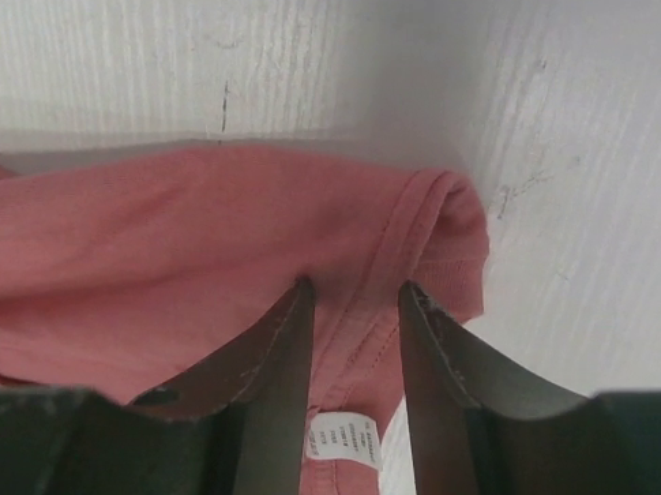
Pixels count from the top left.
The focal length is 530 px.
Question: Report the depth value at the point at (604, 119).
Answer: 5.4 inches.

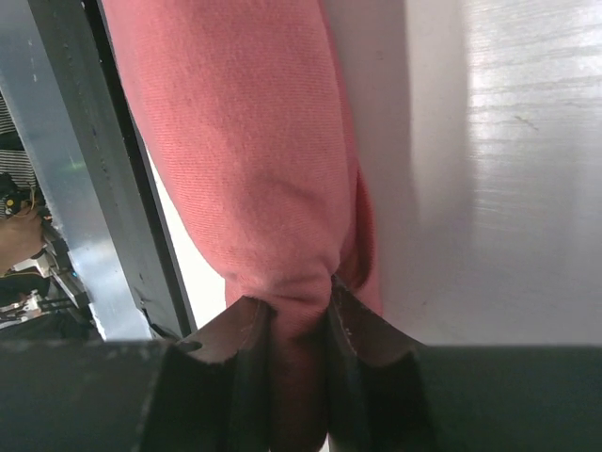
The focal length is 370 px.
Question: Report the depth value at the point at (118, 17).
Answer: 3.9 inches.

